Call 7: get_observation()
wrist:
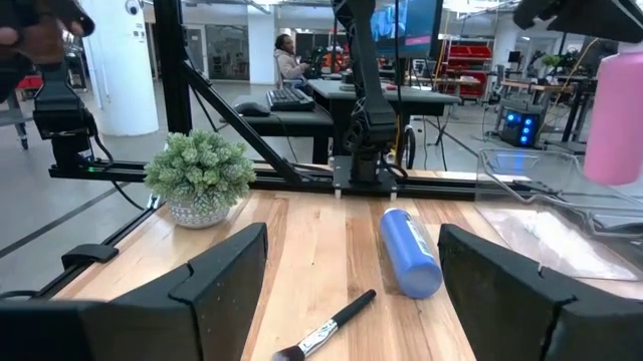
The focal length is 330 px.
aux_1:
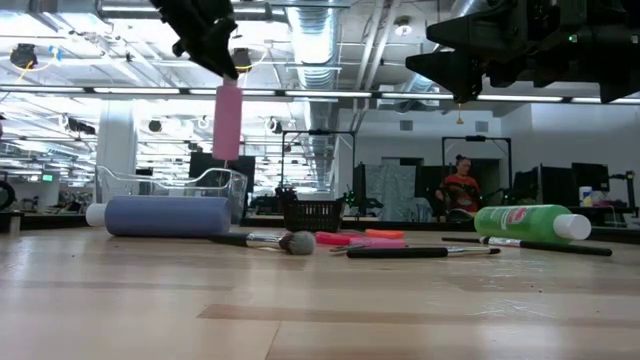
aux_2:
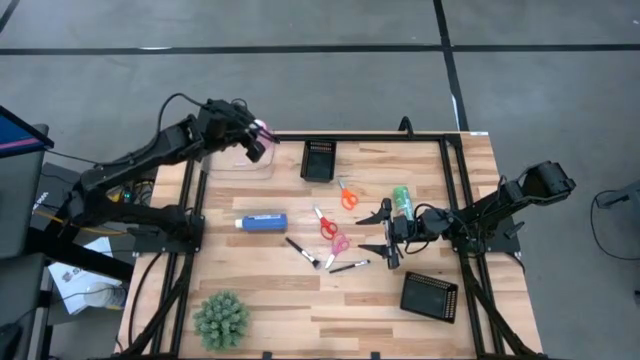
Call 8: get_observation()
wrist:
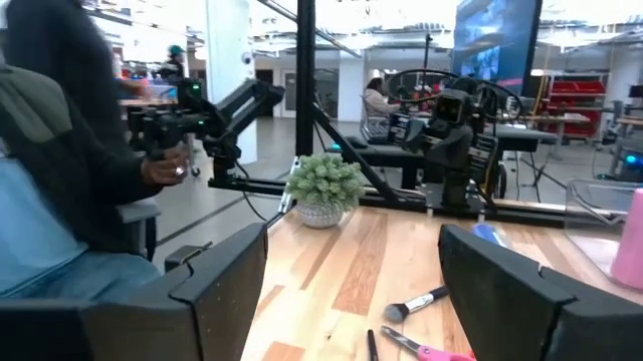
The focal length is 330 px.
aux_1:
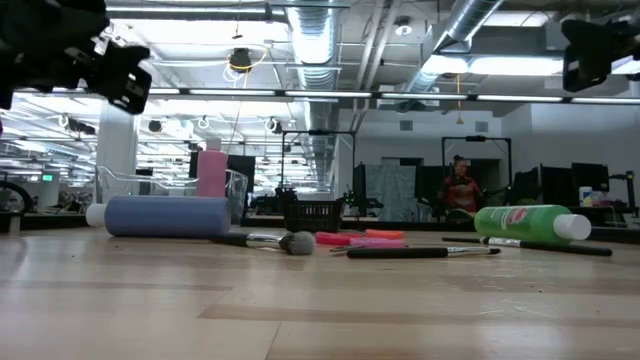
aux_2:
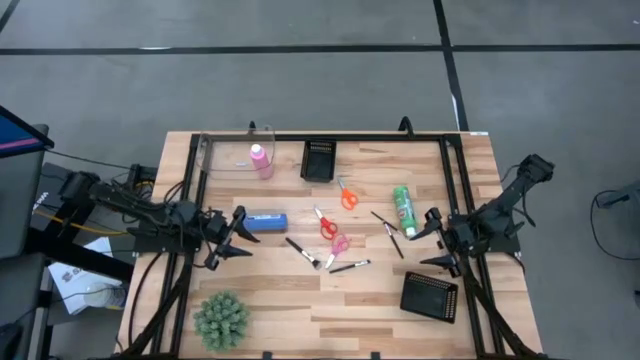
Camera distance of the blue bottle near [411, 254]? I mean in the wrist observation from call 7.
Looks like 37.3 centimeters.

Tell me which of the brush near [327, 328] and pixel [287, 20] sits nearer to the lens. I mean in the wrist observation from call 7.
the brush near [327, 328]

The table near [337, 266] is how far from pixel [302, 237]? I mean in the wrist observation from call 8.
They're about 12.0 centimeters apart.

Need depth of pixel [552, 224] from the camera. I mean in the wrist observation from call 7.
About 42.7 centimeters.

